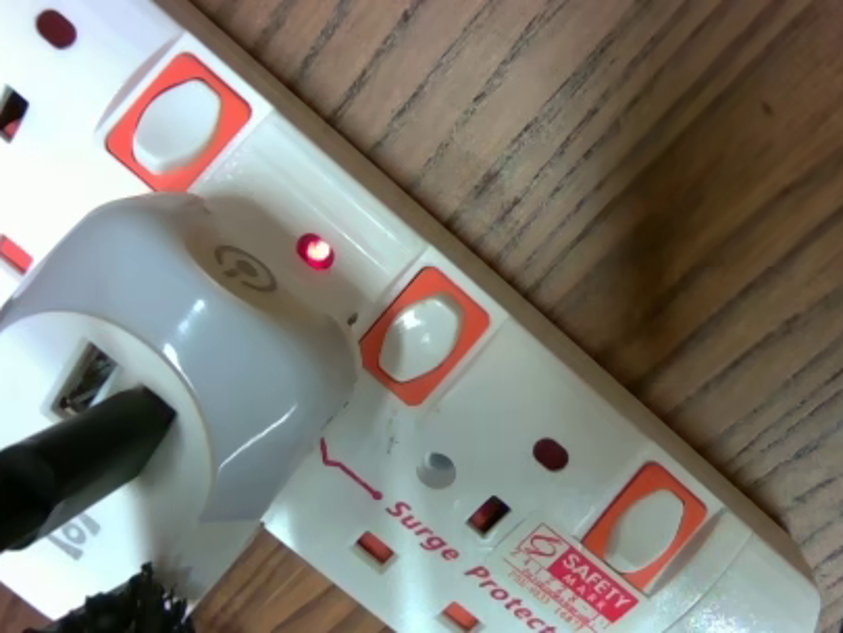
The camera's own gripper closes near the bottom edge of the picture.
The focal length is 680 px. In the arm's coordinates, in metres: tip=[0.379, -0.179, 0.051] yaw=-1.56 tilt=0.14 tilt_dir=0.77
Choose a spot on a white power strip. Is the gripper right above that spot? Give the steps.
White power strip: at (508, 511)
Spot straight below the gripper: (531, 509)
Offset right in the image ≈ -0.004 m
Offset up in the image ≈ -0.001 m
Image right, in the arm's axes = (cos(yaw), sin(yaw)) = (cos(-1.56), sin(-1.56)) = (0.011, -1.000)
Image up, in the arm's axes = (-sin(yaw), cos(yaw)) = (1.000, 0.011)
Move = offset right × image right + offset up × image up = -0.004 × (0.011, -1.000) + (-0.001) × (1.000, 0.011) = (-0.001, 0.004) m
Goal = tip + move = (0.379, -0.179) + (-0.001, 0.004) = (0.378, -0.175) m
Distance to move = √((-0.001)² + 0.004²) = 0.004 m
Lined up (within 0.02 m)? 0.004 < 0.02, so yes
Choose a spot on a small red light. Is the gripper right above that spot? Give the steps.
Small red light: at (315, 248)
Spot straight below the gripper: (531, 509)
Offset right in the image ≈ -0.038 m
Offset up in the image ≈ 0.046 m
Image right, in the arm's axes = (cos(yaw), sin(yaw)) = (cos(-1.56), sin(-1.56)) = (0.011, -1.000)
Image up, in the arm's axes = (-sin(yaw), cos(yaw)) = (1.000, 0.011)
Move = offset right × image right + offset up × image up = -0.038 × (0.011, -1.000) + 0.046 × (1.000, 0.011) = (0.046, 0.039) m
Goal = tip + move = (0.379, -0.179) + (0.046, 0.039) = (0.425, -0.140) m
Distance to move = √(0.046² + 0.039²) = 0.060 m
Lined up (within 0.02 m)? 0.060 ≥ 0.02, so no
